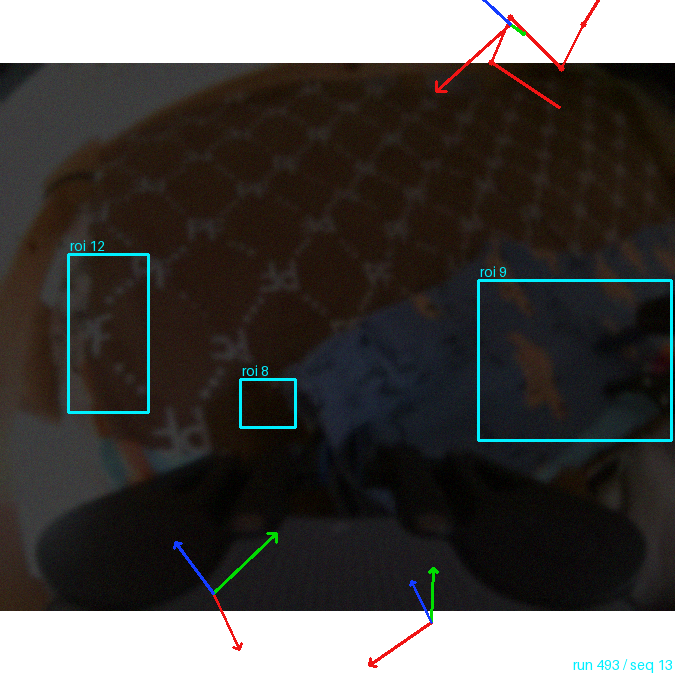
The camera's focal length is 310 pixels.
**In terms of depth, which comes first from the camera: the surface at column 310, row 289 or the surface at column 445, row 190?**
surface at column 310, row 289

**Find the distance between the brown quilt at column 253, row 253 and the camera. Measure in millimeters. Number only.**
259

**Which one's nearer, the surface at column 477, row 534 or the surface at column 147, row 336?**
surface at column 477, row 534

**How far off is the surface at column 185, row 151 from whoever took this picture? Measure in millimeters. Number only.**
268

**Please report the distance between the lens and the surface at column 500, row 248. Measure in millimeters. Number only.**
318

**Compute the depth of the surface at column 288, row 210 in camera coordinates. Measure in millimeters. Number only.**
295

